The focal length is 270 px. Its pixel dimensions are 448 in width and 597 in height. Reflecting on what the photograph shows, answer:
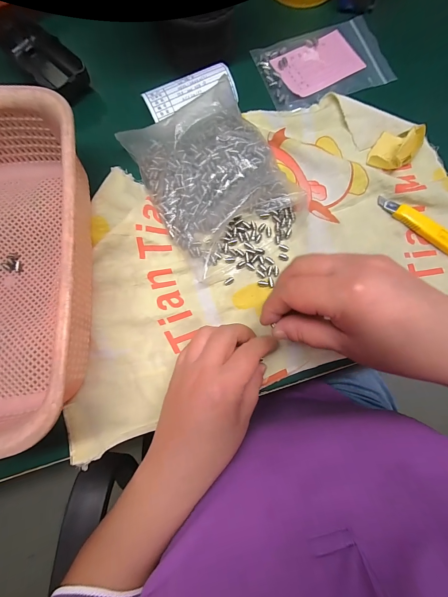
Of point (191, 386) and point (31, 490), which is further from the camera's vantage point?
point (31, 490)

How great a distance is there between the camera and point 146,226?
0.900 feet

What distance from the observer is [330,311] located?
0.520ft

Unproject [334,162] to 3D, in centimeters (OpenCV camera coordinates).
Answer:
(12.0, -14.7, 28.8)

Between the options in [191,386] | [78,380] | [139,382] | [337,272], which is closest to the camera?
[337,272]

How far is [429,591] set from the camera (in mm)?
139

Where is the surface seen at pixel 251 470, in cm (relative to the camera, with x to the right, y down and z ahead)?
(2.2, 13.5, 20.9)

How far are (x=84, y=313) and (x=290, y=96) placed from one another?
13.22 inches

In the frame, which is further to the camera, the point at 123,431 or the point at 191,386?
the point at 123,431

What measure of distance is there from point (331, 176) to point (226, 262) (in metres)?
0.150

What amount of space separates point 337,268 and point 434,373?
7.7 centimetres

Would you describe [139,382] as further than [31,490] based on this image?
No

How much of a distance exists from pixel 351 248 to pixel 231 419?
21.1 centimetres

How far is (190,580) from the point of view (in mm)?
171

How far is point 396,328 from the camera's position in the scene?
0.145 metres

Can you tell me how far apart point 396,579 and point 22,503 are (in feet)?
5.998

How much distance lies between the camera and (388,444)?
0.209 meters

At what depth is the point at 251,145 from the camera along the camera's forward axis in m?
0.291

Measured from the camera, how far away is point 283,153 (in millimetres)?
300

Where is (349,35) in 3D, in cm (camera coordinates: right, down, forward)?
(16.1, -33.6, 34.1)

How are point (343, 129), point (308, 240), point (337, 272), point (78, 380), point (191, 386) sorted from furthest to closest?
point (343, 129)
point (308, 240)
point (78, 380)
point (191, 386)
point (337, 272)

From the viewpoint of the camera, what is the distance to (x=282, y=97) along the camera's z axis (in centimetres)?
31.7

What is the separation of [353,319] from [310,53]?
1.208 ft
